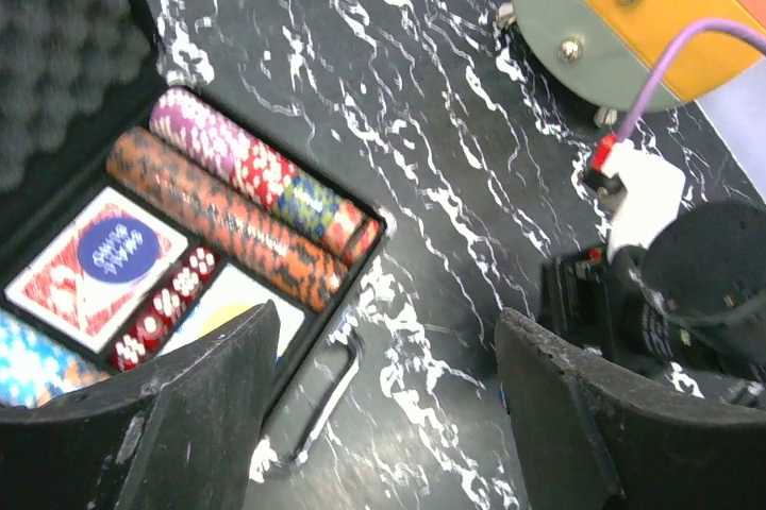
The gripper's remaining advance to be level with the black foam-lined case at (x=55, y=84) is 18 cm.
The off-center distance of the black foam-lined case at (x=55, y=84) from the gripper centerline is 20 cm left.
